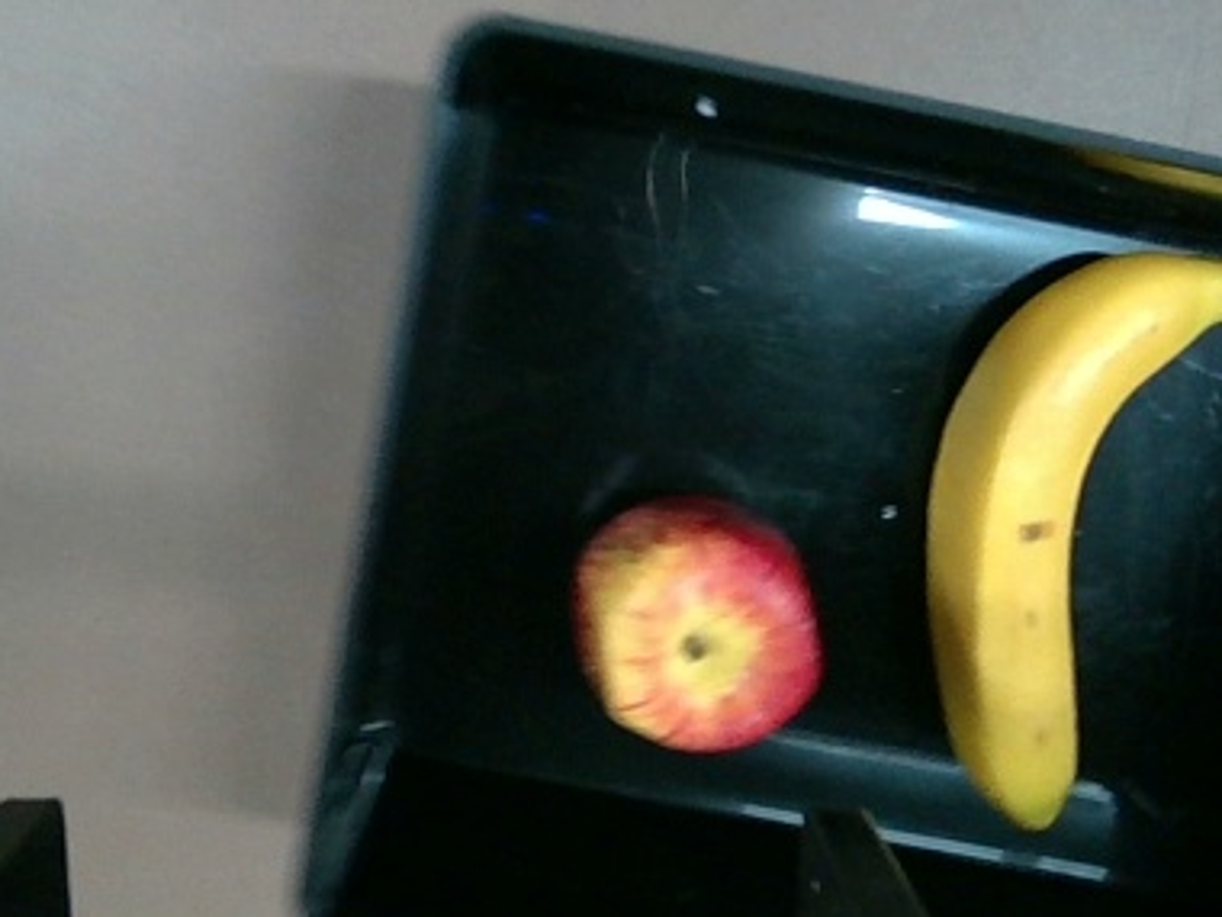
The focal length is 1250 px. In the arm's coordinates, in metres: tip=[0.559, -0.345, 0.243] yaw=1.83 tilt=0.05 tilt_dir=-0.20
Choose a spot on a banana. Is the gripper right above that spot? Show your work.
Banana: at (1033, 410)
Spot straight below the gripper: (496, 493)
Error right in the image ≈ 0.157 m
Error up in the image ≈ 0.031 m
Image right, in the arm's axes = (cos(yaw), sin(yaw)) = (cos(1.83), sin(1.83)) = (-0.256, 0.967)
Image up, in the arm's axes = (-sin(yaw), cos(yaw)) = (-0.967, -0.256)
Move = error right × image right + error up × image up = 0.157 × (-0.256, 0.967) + 0.031 × (-0.967, -0.256) = (-0.070, 0.144) m
Goal = tip + move = (0.559, -0.345) + (-0.070, 0.144) = (0.489, -0.201) m
Distance to move = √((-0.070)² + 0.144²) = 0.160 m
Lined up (within 0.02 m)? 0.160 ≥ 0.02, so no
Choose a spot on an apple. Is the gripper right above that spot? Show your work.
Apple: at (689, 593)
Spot straight below the gripper: (496, 493)
Error right in the image ≈ 0.056 m
Error up in the image ≈ -0.016 m
Image right, in the arm's axes = (cos(yaw), sin(yaw)) = (cos(1.83), sin(1.83)) = (-0.256, 0.967)
Image up, in the arm's axes = (-sin(yaw), cos(yaw)) = (-0.967, -0.256)
Move = error right × image right + error up × image up = 0.056 × (-0.256, 0.967) + (-0.016) × (-0.967, -0.256) = (0.001, 0.058) m
Goal = tip + move = (0.559, -0.345) + (0.001, 0.058) = (0.560, -0.287) m
Distance to move = √(0.001² + 0.058²) = 0.058 m
Lined up (within 0.02 m)? 0.058 ≥ 0.02, so no
